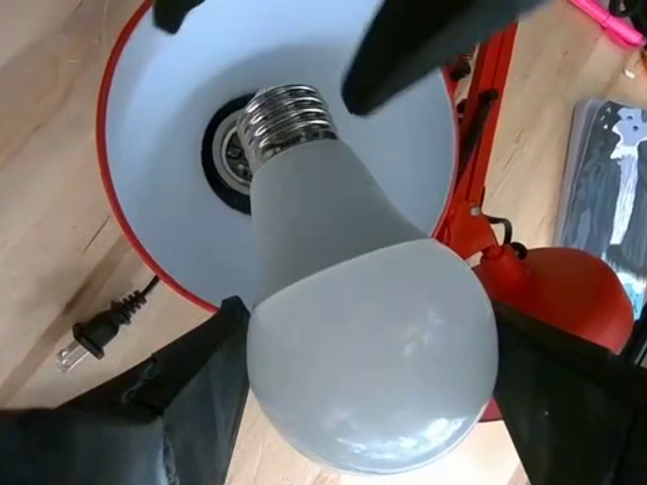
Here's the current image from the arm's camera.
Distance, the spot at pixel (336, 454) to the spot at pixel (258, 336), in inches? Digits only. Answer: 1.1
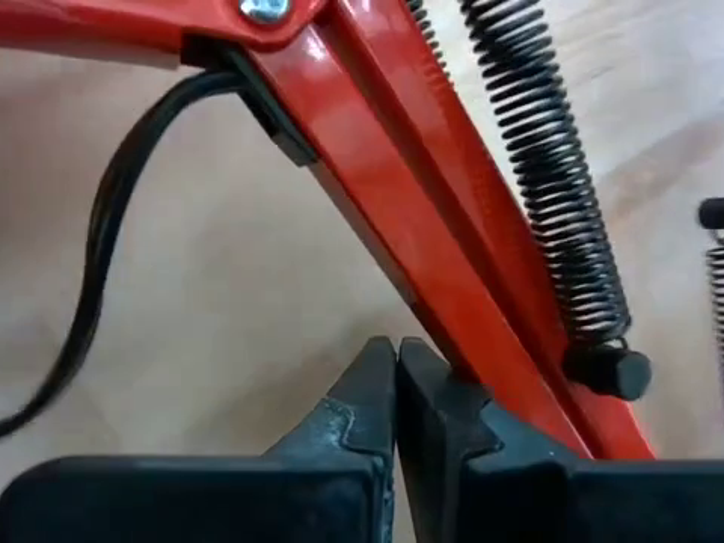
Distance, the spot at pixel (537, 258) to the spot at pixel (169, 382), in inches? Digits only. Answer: 3.8
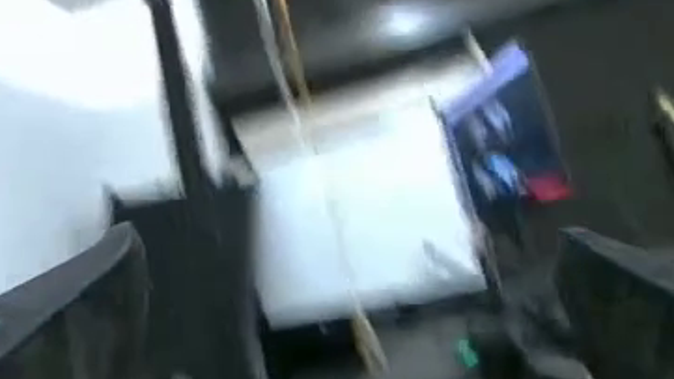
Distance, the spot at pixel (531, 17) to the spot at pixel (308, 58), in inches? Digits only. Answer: 32.0
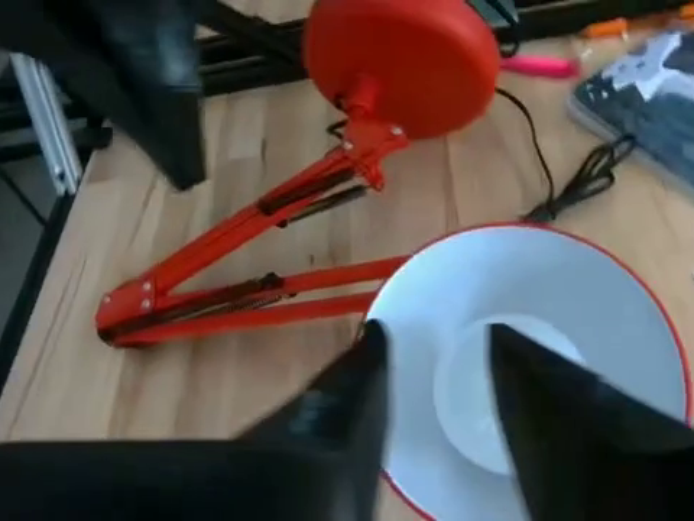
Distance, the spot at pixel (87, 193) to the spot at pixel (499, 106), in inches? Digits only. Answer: 15.8
